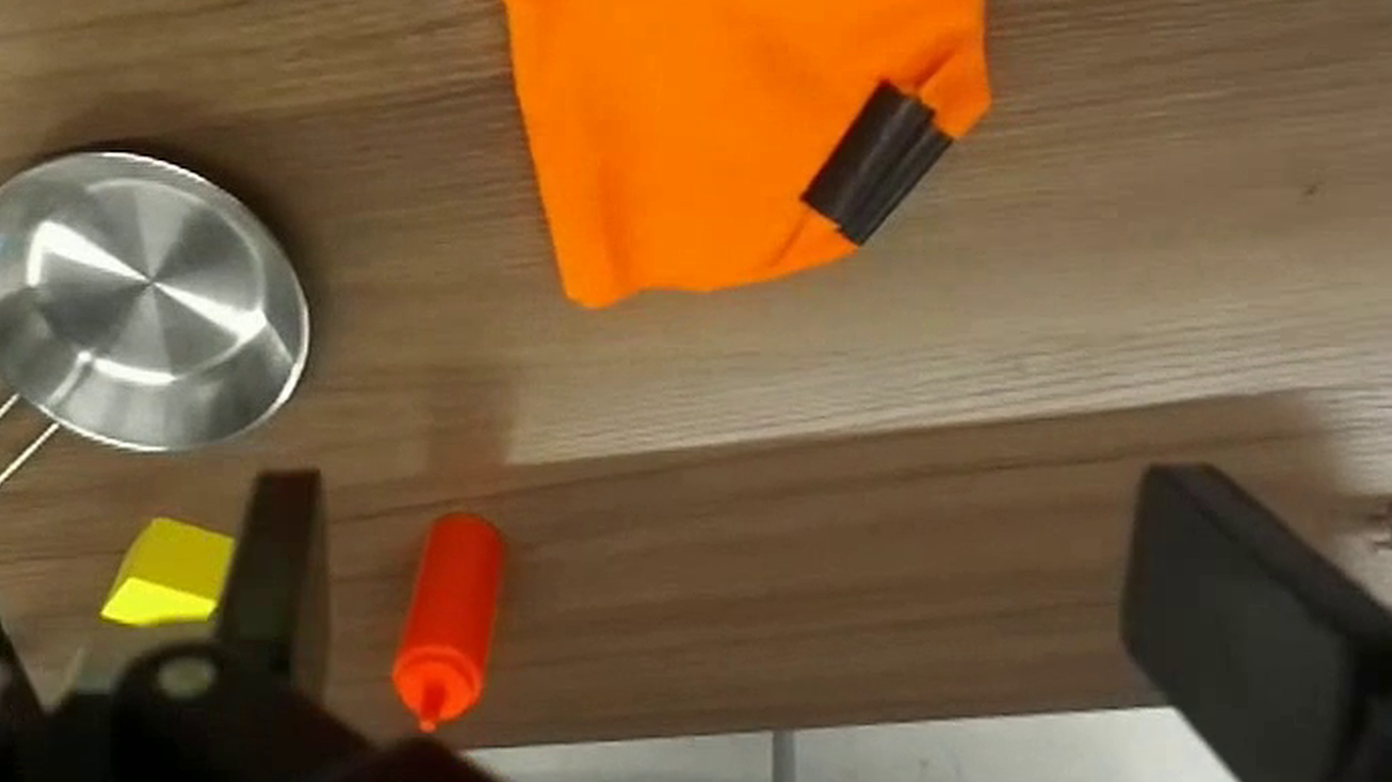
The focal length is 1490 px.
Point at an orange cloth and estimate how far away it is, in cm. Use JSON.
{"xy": [724, 51], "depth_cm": 50.5}
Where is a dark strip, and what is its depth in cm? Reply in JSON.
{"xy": [876, 159], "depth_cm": 50.6}
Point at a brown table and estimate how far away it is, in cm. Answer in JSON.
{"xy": [1240, 242], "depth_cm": 53.4}
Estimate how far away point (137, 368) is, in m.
0.626
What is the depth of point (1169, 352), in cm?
56.3
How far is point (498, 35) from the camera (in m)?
0.529
